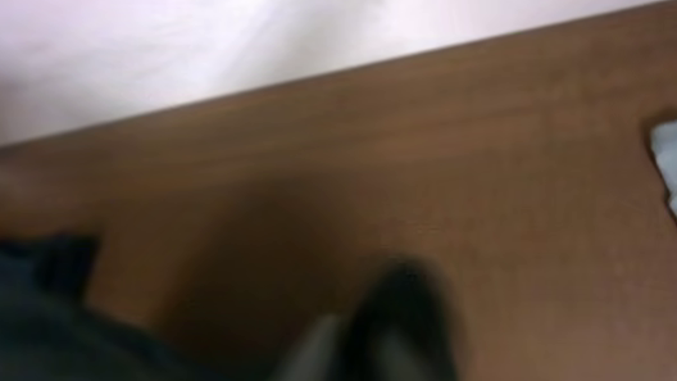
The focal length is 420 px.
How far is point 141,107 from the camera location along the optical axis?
2.251 feet

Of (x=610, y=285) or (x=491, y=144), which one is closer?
(x=610, y=285)

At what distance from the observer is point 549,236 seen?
38.7 cm

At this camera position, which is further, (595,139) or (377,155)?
(377,155)

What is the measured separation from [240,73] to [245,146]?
0.104 m

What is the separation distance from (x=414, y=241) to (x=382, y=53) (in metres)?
0.250

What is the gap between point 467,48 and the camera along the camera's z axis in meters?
0.498

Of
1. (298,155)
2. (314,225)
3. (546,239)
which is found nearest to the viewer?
(546,239)

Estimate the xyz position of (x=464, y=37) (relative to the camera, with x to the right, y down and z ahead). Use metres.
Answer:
(0.154, -0.185, 0.496)

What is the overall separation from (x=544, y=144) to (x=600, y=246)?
11.5cm

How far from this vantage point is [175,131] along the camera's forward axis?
650 mm

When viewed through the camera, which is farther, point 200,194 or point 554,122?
point 200,194

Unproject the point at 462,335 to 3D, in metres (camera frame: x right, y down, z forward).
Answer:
(0.116, 0.136, 0.387)

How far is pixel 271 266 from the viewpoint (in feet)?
1.623

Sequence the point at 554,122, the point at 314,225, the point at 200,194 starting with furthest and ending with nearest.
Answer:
the point at 200,194
the point at 314,225
the point at 554,122

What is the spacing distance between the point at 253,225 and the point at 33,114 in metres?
0.496

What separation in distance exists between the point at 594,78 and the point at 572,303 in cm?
23.5

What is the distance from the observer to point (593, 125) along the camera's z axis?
0.407 metres

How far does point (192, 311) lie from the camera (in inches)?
20.28

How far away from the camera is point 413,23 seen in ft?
1.576

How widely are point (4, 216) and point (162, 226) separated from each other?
0.375 m

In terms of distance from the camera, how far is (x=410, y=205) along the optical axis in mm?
454

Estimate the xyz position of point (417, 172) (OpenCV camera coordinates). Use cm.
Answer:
(8.9, -2.0, 46.5)
